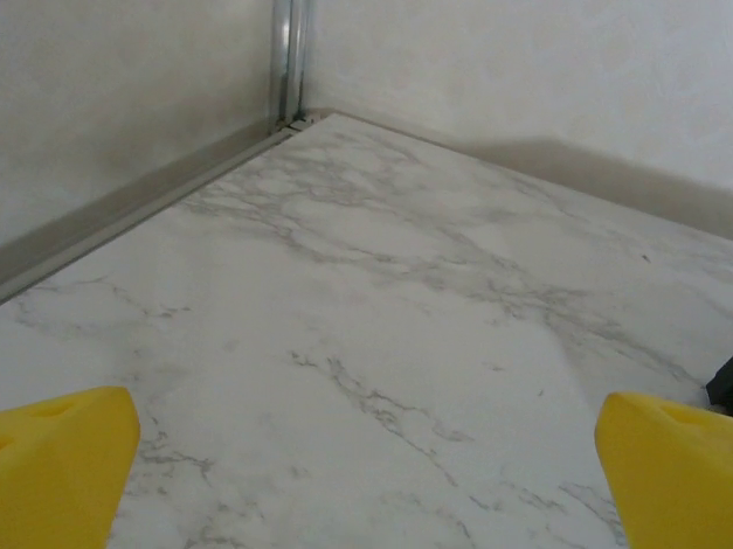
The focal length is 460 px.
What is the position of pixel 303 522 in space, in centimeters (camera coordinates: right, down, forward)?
(-2.4, 9.4, 17.3)

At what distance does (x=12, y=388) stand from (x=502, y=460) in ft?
0.716

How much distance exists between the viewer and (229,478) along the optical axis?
181 mm

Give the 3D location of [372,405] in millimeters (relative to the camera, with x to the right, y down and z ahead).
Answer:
(3, 63, 219)

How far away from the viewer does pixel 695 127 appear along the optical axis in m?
0.399

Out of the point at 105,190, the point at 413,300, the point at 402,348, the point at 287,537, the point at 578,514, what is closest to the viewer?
the point at 287,537

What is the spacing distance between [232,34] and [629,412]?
0.453m

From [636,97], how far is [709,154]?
0.082 m

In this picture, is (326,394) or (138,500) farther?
(326,394)

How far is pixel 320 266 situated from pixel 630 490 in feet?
0.754

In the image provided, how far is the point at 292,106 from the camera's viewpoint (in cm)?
53.2

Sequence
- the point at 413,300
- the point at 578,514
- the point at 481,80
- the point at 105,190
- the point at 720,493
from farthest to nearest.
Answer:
1. the point at 481,80
2. the point at 105,190
3. the point at 413,300
4. the point at 578,514
5. the point at 720,493

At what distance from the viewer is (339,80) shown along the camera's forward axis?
0.509 meters

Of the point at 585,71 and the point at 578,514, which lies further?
the point at 585,71

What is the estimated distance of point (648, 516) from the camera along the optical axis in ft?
0.260

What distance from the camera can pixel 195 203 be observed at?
1.076 ft

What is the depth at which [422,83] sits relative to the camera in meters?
0.474

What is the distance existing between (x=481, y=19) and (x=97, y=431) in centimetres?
45.6

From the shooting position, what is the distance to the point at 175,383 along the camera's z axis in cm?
21.1

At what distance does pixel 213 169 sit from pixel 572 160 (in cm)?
34.7

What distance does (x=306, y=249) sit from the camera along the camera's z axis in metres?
0.308

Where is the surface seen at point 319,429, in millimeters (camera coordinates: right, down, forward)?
(-21, 69, 205)

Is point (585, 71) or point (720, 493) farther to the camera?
point (585, 71)
